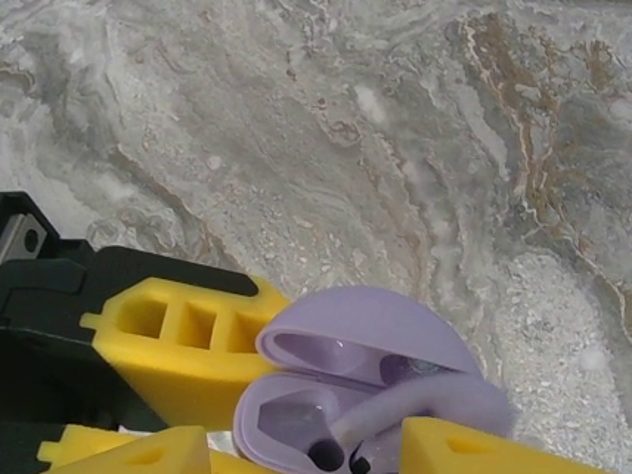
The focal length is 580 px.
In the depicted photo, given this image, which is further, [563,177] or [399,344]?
[563,177]

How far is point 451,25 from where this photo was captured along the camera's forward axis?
378mm

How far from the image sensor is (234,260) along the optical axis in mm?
377

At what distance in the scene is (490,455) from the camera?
0.077 metres

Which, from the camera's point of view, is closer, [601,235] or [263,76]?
[601,235]

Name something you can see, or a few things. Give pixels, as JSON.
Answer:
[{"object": "lilac charging case", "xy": [331, 384]}]

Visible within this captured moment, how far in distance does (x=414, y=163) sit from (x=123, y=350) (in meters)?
0.263

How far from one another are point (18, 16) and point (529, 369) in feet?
1.680

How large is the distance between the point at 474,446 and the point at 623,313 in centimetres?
26.0

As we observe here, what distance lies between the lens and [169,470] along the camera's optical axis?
0.245ft

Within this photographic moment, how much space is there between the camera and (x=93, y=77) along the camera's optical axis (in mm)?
461

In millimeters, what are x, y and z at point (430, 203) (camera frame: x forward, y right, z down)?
(349, 69, -20)

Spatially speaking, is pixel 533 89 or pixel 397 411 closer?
pixel 397 411

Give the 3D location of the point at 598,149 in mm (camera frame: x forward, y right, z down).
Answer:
(328, 160, -49)

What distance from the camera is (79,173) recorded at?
437 mm

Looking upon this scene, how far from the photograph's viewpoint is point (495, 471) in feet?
0.238

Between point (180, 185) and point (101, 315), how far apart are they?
0.926ft

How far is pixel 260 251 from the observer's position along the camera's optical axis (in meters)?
0.373
